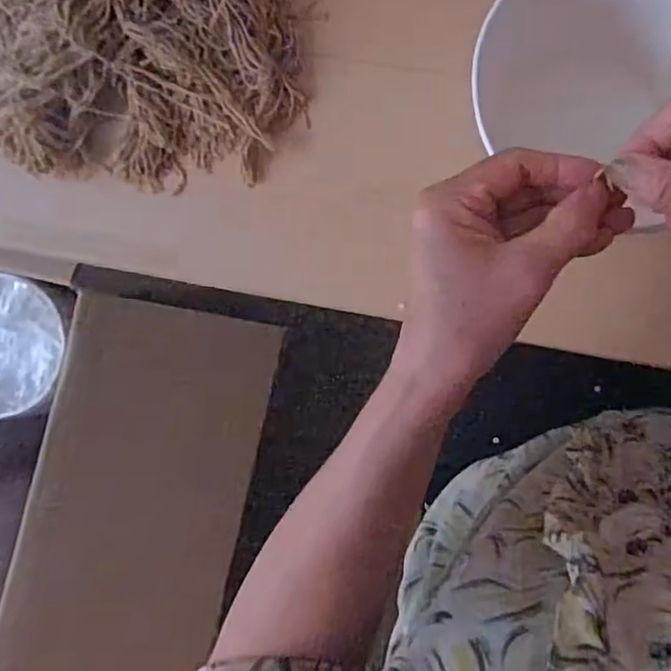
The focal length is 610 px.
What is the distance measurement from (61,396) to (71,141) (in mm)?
350

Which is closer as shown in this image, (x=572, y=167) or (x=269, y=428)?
(x=572, y=167)

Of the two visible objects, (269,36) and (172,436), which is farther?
(172,436)

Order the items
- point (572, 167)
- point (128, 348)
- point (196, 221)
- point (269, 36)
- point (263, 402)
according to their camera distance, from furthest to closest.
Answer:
point (263, 402) > point (128, 348) > point (196, 221) > point (269, 36) > point (572, 167)

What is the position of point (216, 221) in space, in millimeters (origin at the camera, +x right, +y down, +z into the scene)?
(-92, -95, 504)

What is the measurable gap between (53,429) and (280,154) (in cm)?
46.3

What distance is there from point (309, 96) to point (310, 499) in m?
0.307

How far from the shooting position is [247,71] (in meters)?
0.463

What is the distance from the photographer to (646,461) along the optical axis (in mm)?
418

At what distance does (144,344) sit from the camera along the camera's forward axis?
2.512 ft

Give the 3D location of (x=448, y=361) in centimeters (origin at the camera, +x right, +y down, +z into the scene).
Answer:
(5.3, 1.1, 28.1)

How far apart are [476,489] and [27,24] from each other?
49.4cm

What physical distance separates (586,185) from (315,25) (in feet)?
0.990

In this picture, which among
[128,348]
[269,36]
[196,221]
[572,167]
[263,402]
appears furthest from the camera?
[263,402]

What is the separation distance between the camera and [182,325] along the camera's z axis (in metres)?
0.769

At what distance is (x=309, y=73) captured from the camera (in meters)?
0.477

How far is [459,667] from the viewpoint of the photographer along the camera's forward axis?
28.0cm

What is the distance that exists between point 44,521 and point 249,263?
0.477 m

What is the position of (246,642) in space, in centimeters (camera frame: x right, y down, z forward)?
(-4.4, 16.3, 37.2)

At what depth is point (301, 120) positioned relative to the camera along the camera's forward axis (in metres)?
0.481

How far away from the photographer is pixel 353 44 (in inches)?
19.10

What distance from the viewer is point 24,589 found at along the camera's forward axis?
2.665 feet

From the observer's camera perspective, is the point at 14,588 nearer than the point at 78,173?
No
